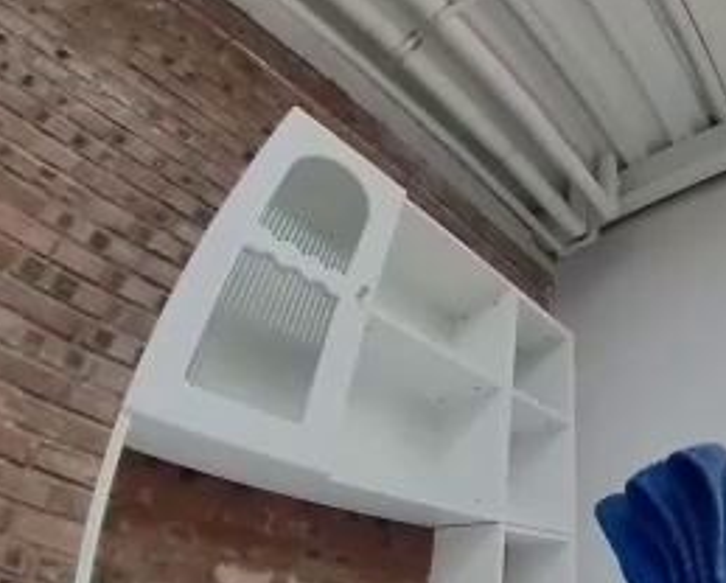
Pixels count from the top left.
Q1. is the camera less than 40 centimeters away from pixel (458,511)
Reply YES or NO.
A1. NO

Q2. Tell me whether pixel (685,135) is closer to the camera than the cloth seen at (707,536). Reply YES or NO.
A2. NO

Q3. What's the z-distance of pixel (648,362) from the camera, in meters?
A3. 1.262 meters

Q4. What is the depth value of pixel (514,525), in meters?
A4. 0.788 meters

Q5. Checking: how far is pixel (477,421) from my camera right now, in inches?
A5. 38.5 inches

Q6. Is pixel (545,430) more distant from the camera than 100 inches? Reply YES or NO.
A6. NO

